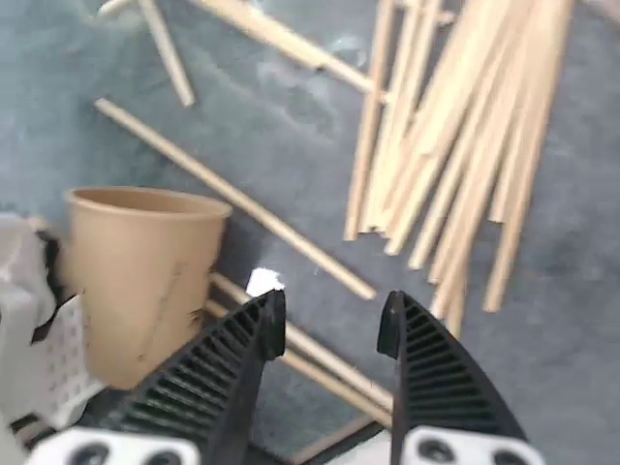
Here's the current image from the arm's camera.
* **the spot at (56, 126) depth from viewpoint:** 26 cm
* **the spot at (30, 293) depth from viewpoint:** 23 cm
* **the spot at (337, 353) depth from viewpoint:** 23 cm
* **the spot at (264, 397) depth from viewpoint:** 24 cm
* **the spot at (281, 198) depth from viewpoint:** 24 cm
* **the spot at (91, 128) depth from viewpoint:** 25 cm
